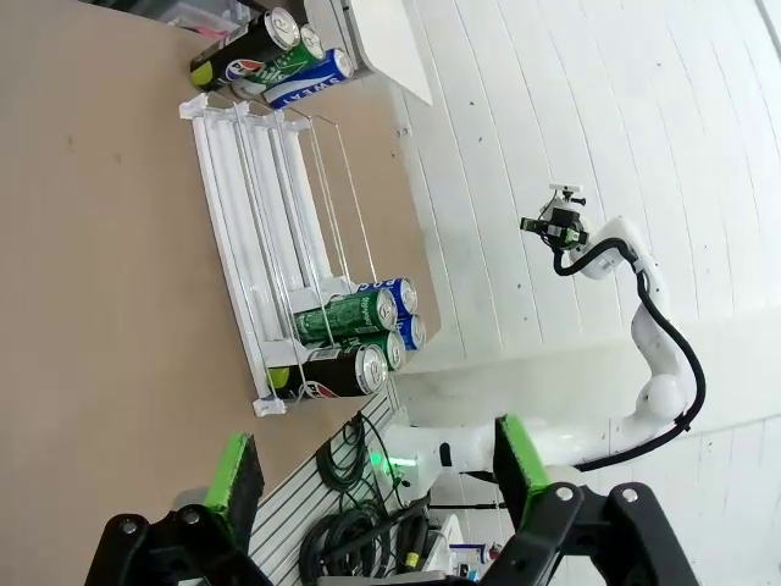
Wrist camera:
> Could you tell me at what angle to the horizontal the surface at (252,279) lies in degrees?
0 degrees.
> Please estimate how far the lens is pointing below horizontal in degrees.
24 degrees.
